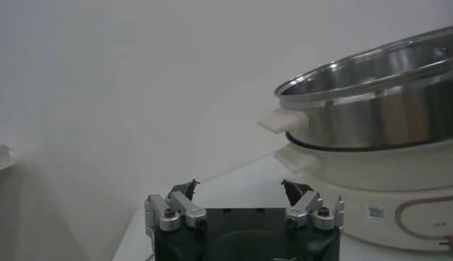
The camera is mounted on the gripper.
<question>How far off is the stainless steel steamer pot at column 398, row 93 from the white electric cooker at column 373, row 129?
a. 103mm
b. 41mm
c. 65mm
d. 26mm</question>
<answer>b</answer>
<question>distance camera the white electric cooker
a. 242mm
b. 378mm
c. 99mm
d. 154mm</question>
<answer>a</answer>
